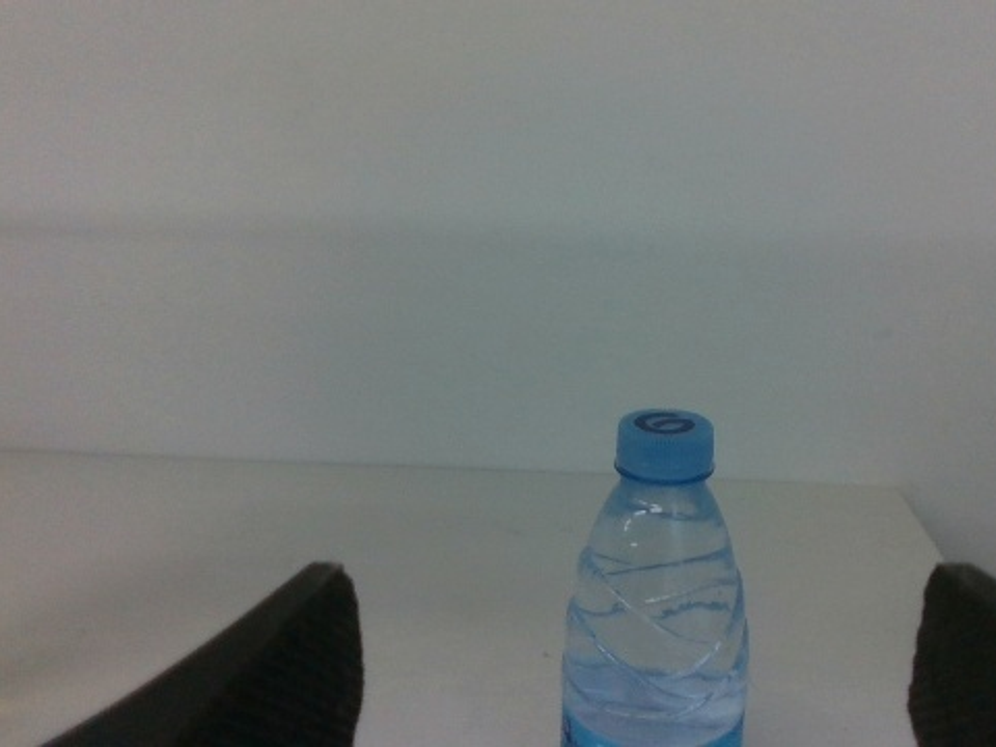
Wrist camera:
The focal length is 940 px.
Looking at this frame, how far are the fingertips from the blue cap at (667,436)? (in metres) My estimate: 0.181 m.
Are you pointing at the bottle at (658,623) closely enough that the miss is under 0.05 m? No
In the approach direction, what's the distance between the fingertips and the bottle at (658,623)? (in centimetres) Close to 15.2 cm.
